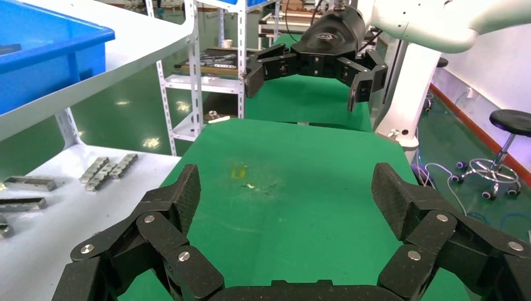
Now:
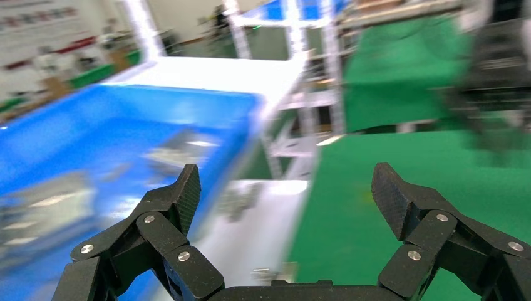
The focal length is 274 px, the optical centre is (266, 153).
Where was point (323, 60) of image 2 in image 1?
[237, 50]
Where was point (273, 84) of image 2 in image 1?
[151, 39]
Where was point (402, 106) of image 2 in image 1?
[299, 106]
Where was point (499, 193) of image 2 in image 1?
[346, 179]
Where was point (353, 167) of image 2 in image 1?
[233, 145]
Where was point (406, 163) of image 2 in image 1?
[281, 148]
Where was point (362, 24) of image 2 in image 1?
[282, 28]
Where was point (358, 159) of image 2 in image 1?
[240, 140]
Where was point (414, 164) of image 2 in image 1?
[288, 149]
